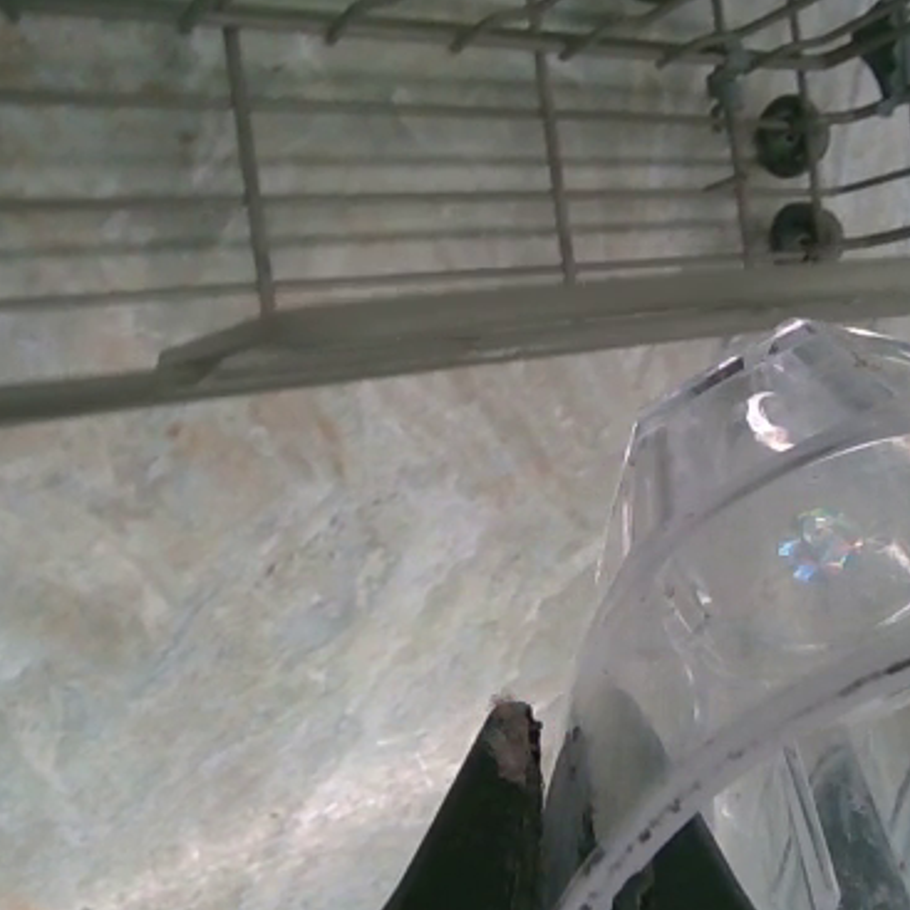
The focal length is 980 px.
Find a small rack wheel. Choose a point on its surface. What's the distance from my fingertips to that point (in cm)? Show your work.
Where the fingertips would meet: at (566, 755), depth ≈ 9.6 cm
Small rack wheel: at (789, 137), depth ≈ 42.4 cm
Forward = object depth - fingertip depth = 42.4 - 9.6 = 32.8 cm
Right of the fingertips ≈ 10.2 cm
Down from the fingertips ≈ -15.7 cm
Total distance = √(forward² + right² + down²) = √(32.8² + 10.2² + (-15.7)²) = 37.8 cm
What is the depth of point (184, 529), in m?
0.301
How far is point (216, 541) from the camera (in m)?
0.307
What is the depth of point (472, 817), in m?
0.070
